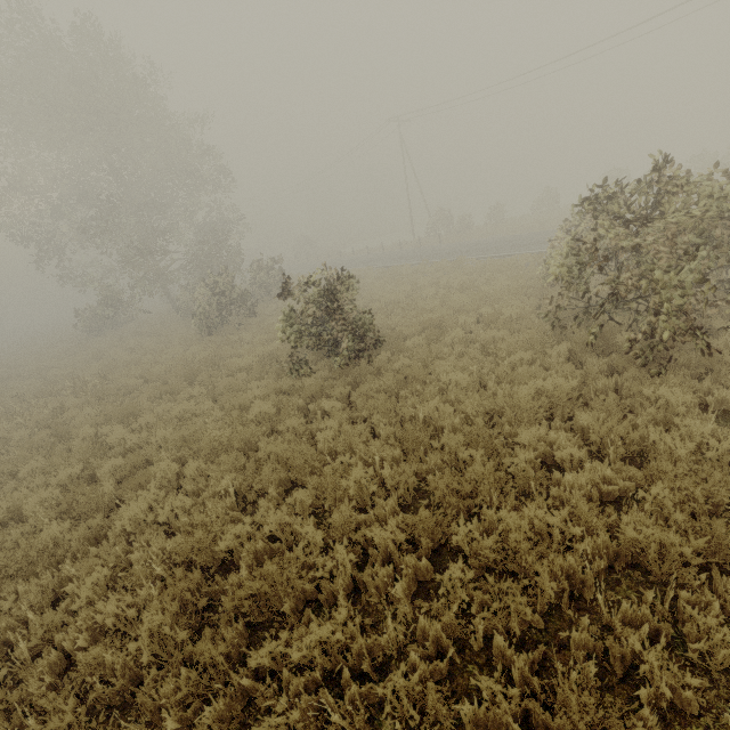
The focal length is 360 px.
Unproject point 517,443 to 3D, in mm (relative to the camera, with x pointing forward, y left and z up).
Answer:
(6098, -2544, -1305)

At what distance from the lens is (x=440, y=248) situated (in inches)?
1126

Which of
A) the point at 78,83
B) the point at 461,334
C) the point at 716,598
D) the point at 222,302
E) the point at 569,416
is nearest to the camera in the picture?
the point at 716,598

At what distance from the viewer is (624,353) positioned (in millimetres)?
7285

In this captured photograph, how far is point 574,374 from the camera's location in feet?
21.8

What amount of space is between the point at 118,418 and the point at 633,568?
1231 centimetres

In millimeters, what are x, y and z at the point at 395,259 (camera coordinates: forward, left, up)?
(29016, -2403, 8387)

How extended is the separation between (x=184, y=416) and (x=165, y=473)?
291 cm

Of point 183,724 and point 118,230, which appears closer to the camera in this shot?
point 183,724

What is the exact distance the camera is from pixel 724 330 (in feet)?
24.0

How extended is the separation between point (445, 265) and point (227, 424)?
53.9ft

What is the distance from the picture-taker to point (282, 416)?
7.92 meters

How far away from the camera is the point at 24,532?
6238mm

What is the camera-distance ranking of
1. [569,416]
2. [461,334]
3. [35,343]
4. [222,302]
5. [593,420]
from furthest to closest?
[35,343] → [222,302] → [461,334] → [569,416] → [593,420]

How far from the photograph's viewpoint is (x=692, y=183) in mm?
6348

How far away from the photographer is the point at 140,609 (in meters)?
4.60

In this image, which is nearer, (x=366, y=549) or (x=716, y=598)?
(x=716, y=598)

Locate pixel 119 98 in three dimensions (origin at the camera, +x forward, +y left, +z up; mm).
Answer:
(21625, 14563, 15779)

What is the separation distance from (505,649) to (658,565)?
1.91 metres

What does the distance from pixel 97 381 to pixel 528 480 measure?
15.9m

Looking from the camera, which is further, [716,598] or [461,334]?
[461,334]

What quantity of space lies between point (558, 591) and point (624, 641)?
2.28 ft

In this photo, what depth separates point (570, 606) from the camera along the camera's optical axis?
12.0 feet
